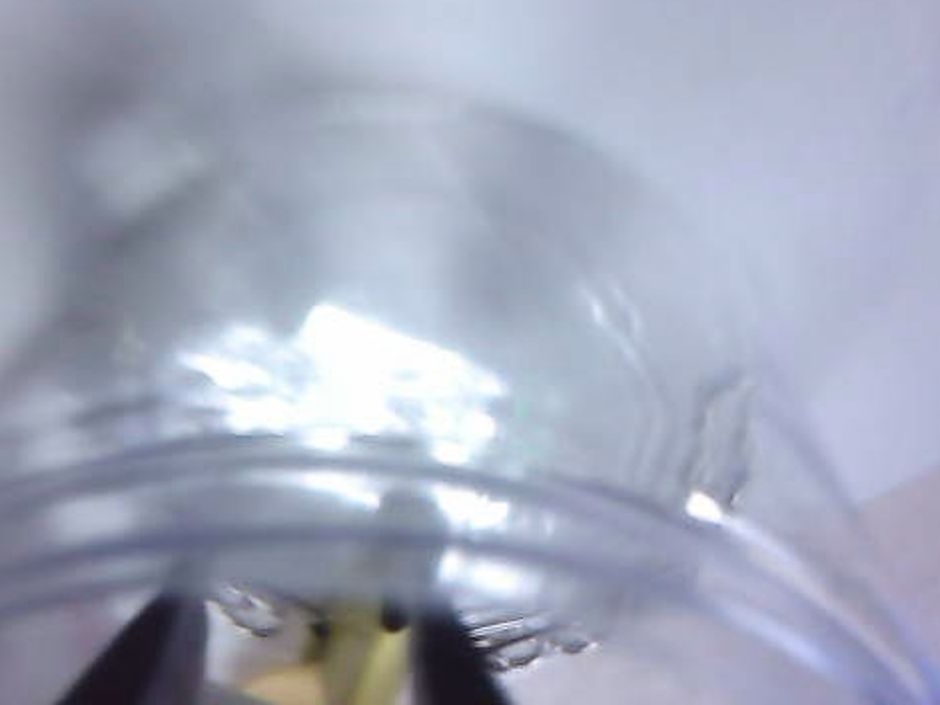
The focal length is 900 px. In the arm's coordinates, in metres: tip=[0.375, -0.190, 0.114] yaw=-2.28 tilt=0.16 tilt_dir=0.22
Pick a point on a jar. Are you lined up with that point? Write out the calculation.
Jar: at (400, 406)
Going straight down, the gripper lands at: (358, 417)
Gap right in the image ~ 0.005 m
Gap up in the image ~ 0.002 m
Image right, in the arm's axes = (cos(yaw), sin(yaw)) = (cos(-2.28), sin(-2.28)) = (-0.651, -0.759)
Image up, in the arm's axes = (-sin(yaw), cos(yaw)) = (0.759, -0.651)
Move = gap right * image right + gap up * image up = 0.005 * (-0.651, -0.759) + 0.002 * (0.759, -0.651) = (-0.002, -0.005) m
Target = tip + move = (0.375, -0.190) + (-0.002, -0.005) = (0.373, -0.195) m
Distance to move = sqrt((-0.002)**2 + (-0.005)**2) = 0.005 m
Lined up (within 0.02 m)? 0.005 < 0.02, so yes
